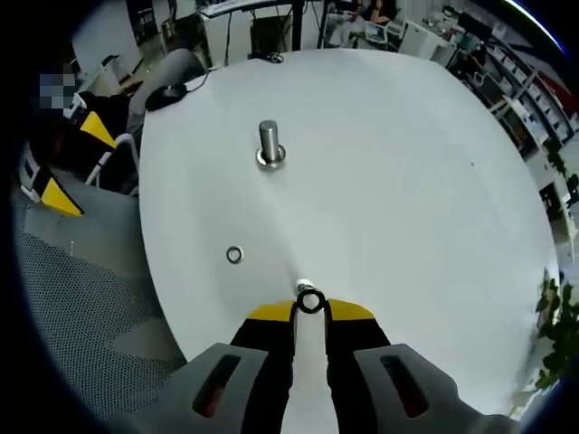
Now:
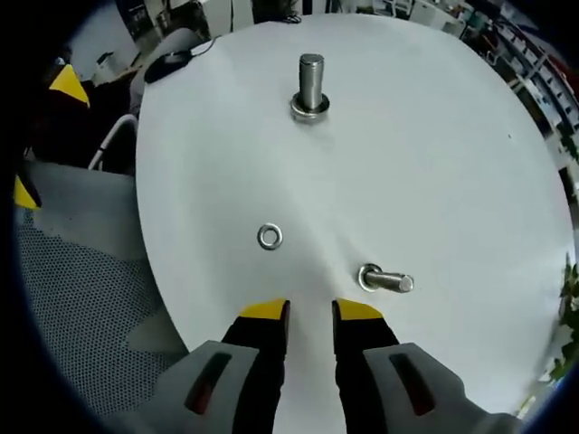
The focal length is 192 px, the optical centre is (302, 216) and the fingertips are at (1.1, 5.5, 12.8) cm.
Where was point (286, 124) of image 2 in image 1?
[251, 170]
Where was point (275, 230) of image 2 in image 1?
[239, 250]
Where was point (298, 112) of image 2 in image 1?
[262, 163]
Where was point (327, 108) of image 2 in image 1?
[284, 158]
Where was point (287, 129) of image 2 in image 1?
[252, 175]
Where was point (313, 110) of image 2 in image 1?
[273, 161]
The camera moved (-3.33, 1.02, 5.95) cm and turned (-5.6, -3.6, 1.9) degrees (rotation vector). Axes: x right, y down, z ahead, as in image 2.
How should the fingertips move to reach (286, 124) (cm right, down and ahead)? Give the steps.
Same point in image 1: (251, 170)
Lens distortion: too large to triangulate
Depth ~ 16.8 cm
Right of the camera ~ -1.5 cm
Down from the camera ~ -8.8 cm
From the fingertips = (right, down, depth) - fingertips = (-1.5, -8.8, 16.8) - (1.1, 5.5, 12.8) = (-2.6, -14.3, 4.0) cm
Between the fingers? no
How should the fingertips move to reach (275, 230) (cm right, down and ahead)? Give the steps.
Same point in image 1: (239, 250)
Lens distortion: too large to triangulate
Depth ~ 14.4 cm
Right of the camera = (x - centre x) * depth / focal length = (275 - 302) * 14.4 / 192 = -2.0 cm
Down from the camera = (y - centre y) * depth / focal length = (230 - 216) * 14.4 / 192 = 1.1 cm
From the fingertips = (right, down, depth) - fingertips = (-2.0, 1.1, 14.4) - (1.1, 5.5, 12.8) = (-3.1, -4.4, 1.6) cm
Between the fingers? no
